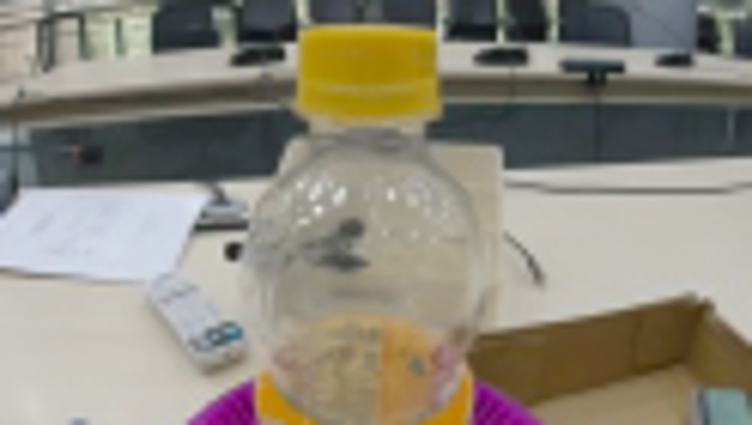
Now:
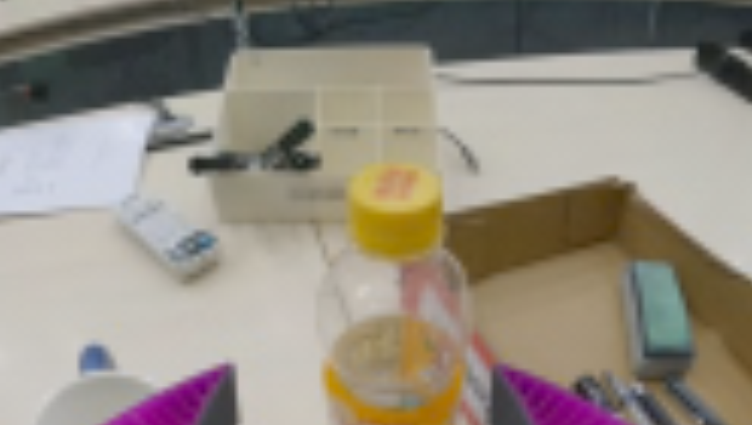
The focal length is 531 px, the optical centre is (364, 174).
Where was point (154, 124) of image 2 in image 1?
[207, 205]
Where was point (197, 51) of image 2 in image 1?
[270, 140]
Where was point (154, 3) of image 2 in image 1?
[232, 85]
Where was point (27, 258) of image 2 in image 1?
[49, 319]
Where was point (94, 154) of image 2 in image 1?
[139, 226]
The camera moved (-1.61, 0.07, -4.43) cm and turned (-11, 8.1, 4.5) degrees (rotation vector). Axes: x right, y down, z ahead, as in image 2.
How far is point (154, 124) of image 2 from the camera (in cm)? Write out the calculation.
Match in image 1: (207, 205)
Lens distortion: too large to triangulate
Depth by eye ≈ 69.0 cm
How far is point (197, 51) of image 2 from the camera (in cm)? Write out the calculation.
Match in image 1: (270, 140)
Lens distortion: too large to triangulate
Depth by eye ≈ 187.3 cm
